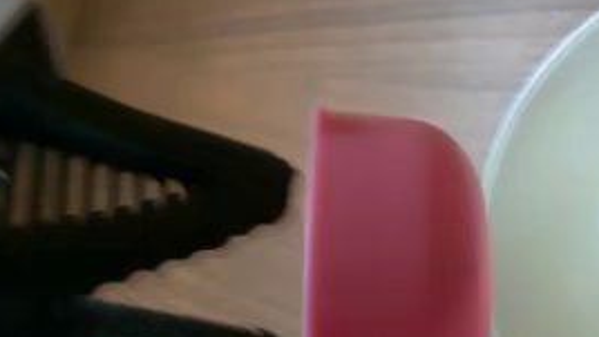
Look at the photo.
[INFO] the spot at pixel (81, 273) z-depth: 13.0 centimeters.
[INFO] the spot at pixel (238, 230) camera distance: 14.1 centimeters.
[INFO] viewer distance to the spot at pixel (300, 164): 52.1 centimeters.
